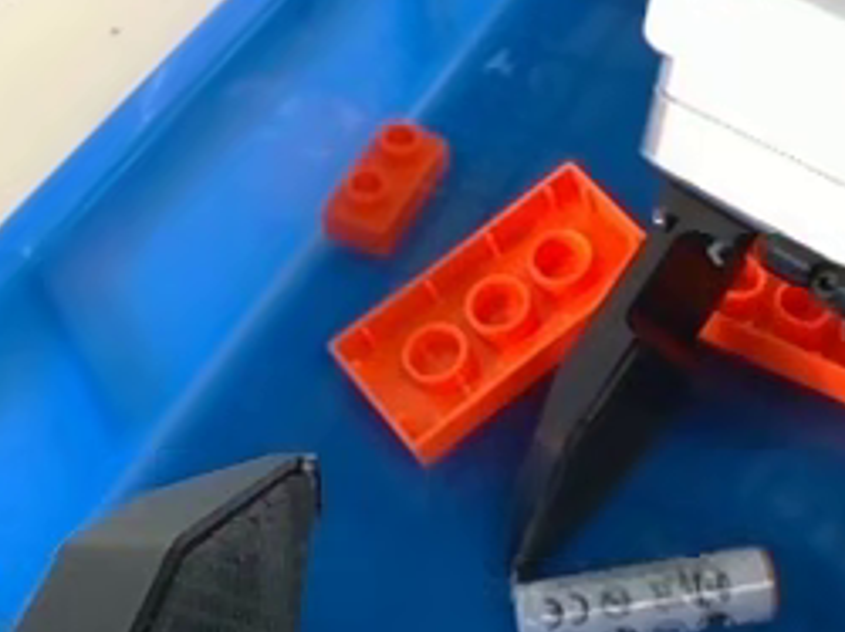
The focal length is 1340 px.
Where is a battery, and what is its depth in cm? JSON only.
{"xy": [643, 603], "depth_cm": 22.6}
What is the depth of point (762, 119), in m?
0.16
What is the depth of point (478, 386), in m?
0.25
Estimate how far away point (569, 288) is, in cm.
25.1
